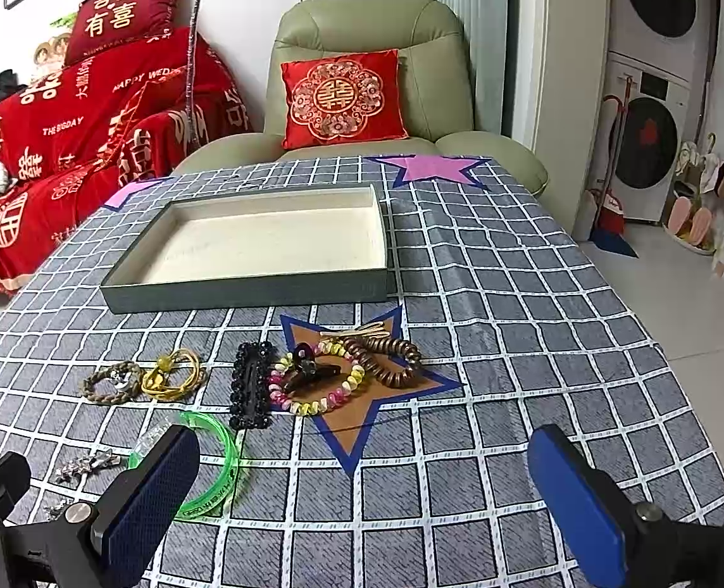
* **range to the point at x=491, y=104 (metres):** 1.32
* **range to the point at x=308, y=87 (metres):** 1.17
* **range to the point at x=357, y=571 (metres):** 0.17
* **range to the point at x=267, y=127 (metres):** 1.38
